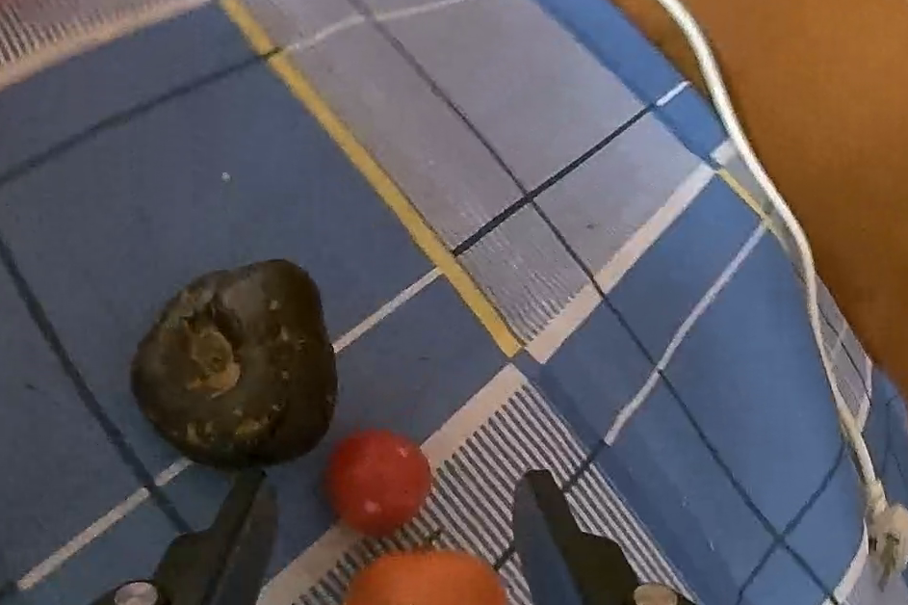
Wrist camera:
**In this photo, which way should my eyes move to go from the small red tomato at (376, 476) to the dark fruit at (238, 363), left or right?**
left

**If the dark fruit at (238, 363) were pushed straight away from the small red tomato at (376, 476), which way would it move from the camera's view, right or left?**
left

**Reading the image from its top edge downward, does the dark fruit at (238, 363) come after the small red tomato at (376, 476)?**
no

